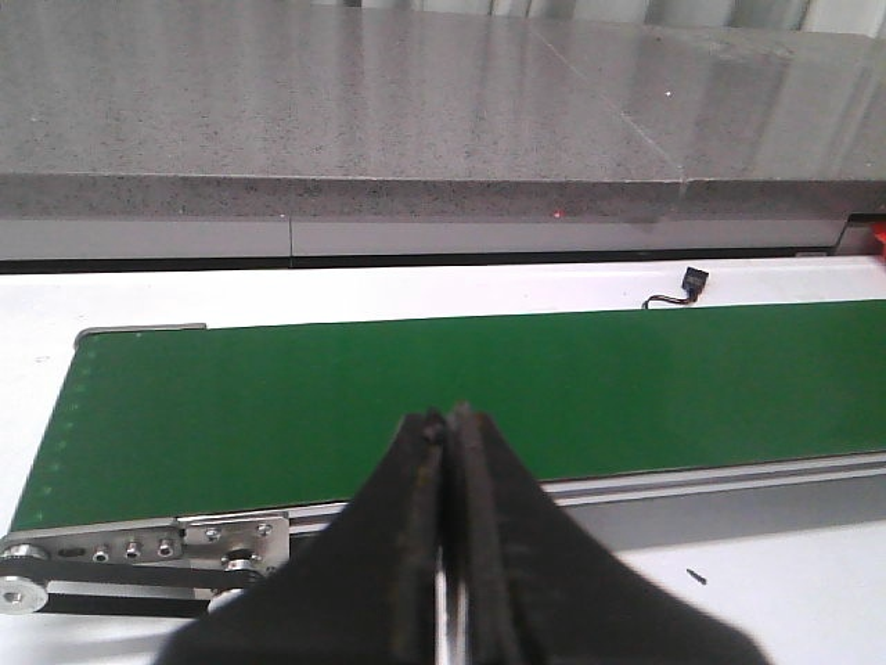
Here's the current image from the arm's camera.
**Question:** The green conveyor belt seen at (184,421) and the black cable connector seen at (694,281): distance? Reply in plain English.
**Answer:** I'd say 491 mm.

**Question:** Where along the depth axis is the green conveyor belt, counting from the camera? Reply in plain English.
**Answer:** The green conveyor belt sits about 384 mm away.

